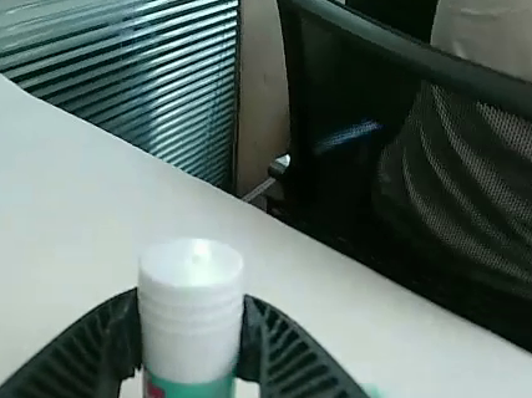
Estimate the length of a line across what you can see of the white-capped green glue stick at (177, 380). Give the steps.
Physical span ≈ 2.1 cm
Opposite edges: (142, 380), (232, 380)
Span in the image = 232 − 142 = 90 px
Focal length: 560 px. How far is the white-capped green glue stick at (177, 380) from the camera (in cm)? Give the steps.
Distance = focal length × physical span / span in the image = 560 × 2.1 / 90 = 13.1 cm
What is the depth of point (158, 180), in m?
0.586
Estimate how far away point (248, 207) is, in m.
0.569
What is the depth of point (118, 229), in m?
0.518
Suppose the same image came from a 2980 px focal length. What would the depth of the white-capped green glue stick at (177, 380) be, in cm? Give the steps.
Distance = focal length × physical span / span in the image = 2980 × 2.1 / 90 = 69.5 cm
